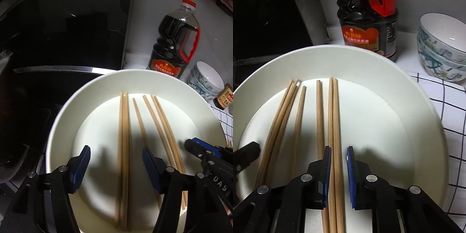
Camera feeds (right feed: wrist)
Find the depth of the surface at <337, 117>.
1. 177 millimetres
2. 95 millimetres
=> 1.
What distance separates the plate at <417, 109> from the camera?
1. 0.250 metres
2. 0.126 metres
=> 2.
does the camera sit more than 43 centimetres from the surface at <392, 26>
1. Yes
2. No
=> 2.
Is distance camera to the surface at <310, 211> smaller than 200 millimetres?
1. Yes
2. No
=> 1.
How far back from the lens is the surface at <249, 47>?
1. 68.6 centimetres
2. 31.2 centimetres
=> 2.
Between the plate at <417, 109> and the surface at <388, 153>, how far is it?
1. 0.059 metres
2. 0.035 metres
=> 1.
